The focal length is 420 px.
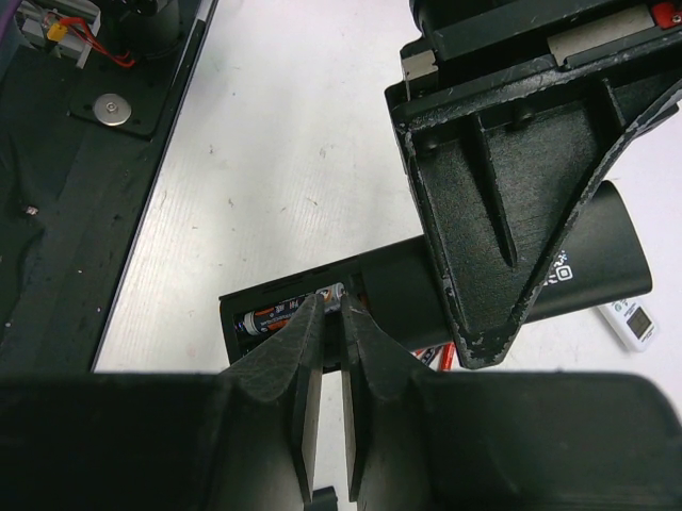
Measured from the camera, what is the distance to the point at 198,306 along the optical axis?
35.8 cm

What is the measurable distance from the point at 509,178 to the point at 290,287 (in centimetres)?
8.6

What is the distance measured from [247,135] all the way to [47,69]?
175 millimetres

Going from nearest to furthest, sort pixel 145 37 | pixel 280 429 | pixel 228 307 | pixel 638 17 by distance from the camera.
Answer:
pixel 280 429 → pixel 638 17 → pixel 228 307 → pixel 145 37

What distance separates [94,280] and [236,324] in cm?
23.7

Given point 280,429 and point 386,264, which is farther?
point 386,264

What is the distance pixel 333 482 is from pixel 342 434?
0.040m

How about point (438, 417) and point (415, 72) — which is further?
point (415, 72)

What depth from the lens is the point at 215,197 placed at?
14.95 inches

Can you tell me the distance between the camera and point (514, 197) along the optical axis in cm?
13.2

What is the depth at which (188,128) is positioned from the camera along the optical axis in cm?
38.4

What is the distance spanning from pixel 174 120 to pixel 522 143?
0.338 metres

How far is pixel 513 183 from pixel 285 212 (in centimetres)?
28.4

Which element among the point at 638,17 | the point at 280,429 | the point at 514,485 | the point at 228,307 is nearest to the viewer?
the point at 514,485

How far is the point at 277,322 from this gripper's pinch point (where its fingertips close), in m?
0.023

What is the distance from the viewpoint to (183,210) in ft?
1.212

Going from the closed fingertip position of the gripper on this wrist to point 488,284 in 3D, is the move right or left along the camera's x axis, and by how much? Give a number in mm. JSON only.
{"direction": "right", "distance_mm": 50}

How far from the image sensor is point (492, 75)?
12.2 cm

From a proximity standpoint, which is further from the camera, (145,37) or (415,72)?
(145,37)

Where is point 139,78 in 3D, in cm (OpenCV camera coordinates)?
(-17.9, -15.7, 37.2)

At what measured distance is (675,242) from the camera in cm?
53.9

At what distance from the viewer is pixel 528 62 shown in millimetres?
120

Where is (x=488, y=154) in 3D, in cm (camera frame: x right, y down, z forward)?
(4.5, -3.0, 12.6)

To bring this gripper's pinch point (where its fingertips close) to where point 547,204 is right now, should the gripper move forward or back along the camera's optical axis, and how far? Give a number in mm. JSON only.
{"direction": "back", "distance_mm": 19}

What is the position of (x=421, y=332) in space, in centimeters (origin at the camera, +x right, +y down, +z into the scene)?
(2.8, 2.7, 14.4)

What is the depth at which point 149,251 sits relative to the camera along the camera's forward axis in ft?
1.165

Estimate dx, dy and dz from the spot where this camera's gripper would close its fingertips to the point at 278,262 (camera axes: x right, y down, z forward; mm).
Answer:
(-52, -11, 236)
